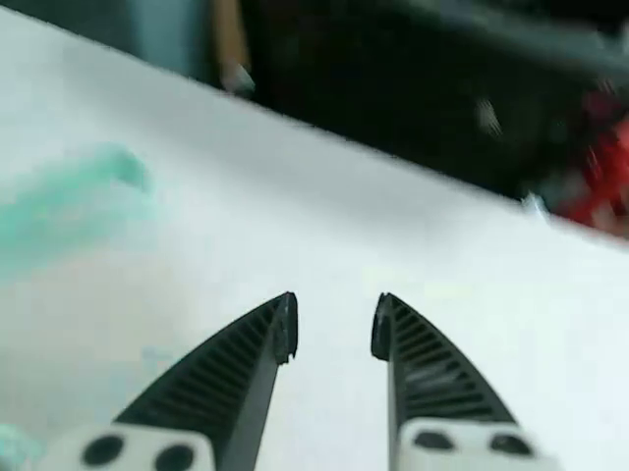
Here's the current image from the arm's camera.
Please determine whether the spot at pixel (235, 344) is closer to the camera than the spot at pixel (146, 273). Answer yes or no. Yes.
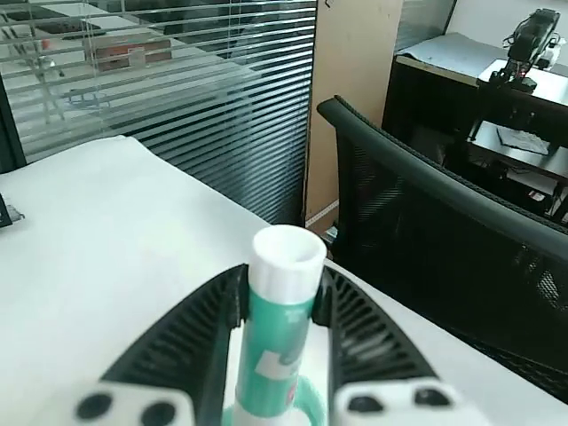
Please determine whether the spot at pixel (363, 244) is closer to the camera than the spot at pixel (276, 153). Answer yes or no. Yes.
